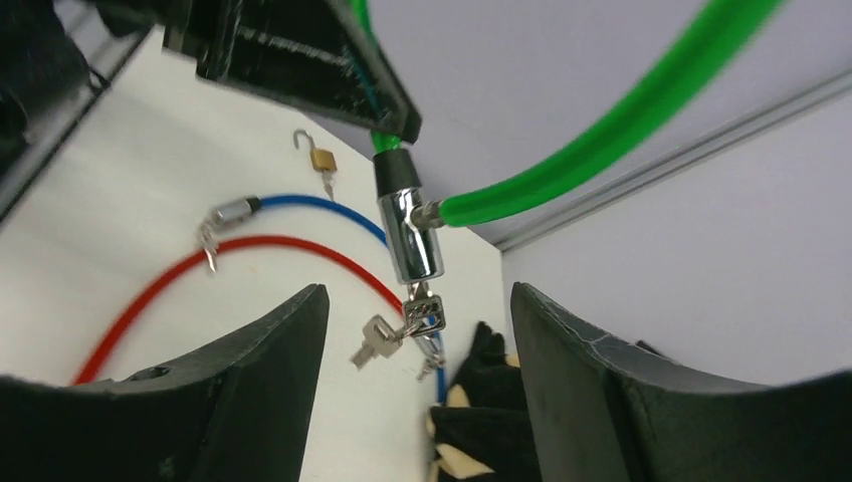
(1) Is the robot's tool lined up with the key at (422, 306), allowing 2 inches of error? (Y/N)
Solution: Y.
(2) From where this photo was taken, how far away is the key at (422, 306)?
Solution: The key at (422, 306) sits about 7.3 inches away.
